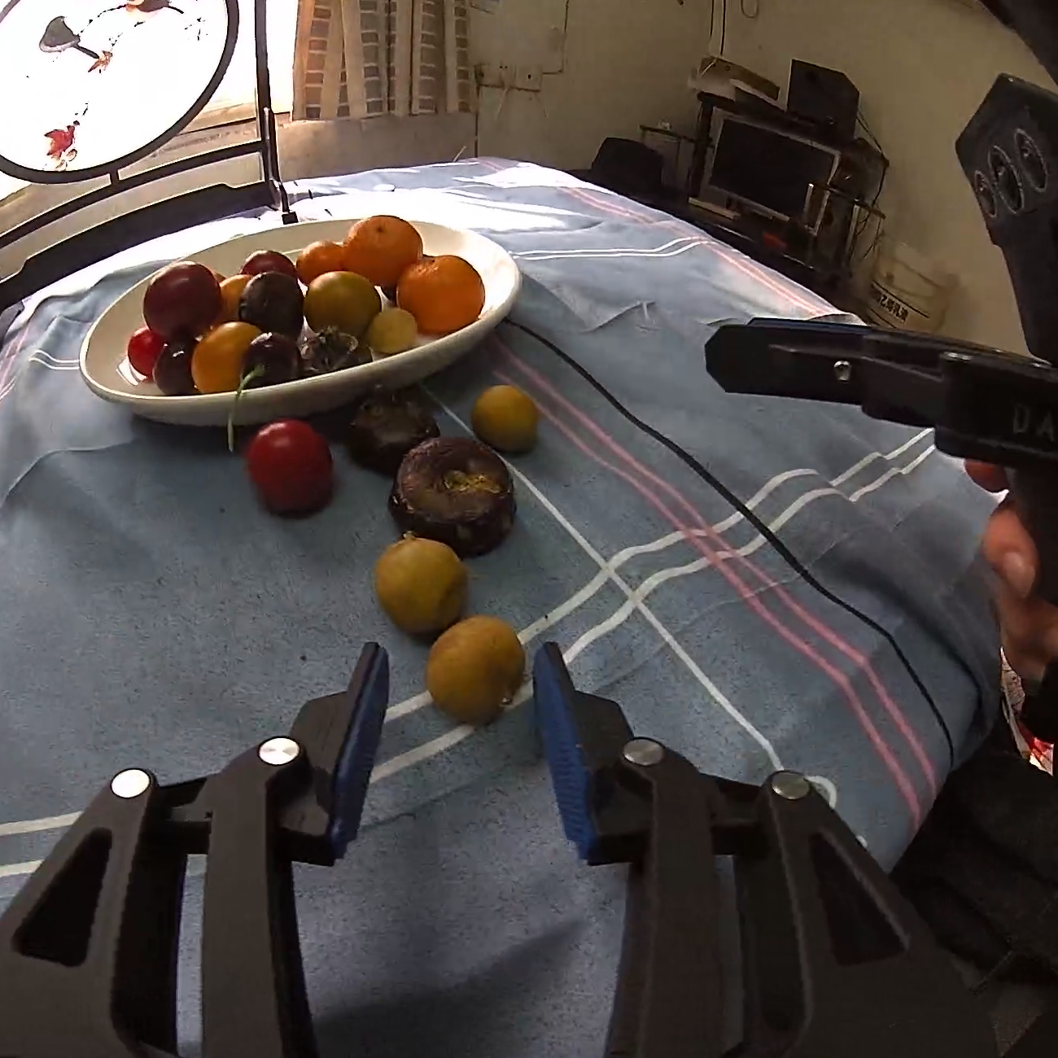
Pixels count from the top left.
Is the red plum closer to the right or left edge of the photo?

Left

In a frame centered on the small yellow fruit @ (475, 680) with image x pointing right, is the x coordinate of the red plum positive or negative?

Negative

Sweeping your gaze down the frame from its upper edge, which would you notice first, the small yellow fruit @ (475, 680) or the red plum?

The red plum

